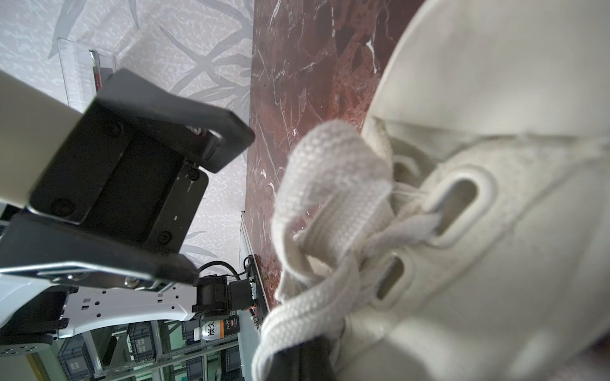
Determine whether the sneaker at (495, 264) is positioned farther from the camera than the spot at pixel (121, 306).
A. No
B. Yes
A
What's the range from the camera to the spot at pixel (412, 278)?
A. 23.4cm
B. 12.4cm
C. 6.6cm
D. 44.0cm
C
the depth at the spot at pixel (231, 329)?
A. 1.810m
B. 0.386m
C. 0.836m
C
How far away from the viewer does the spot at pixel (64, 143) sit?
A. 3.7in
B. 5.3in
A
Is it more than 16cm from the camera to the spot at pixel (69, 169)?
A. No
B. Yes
A
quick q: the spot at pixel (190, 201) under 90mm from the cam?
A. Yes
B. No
B
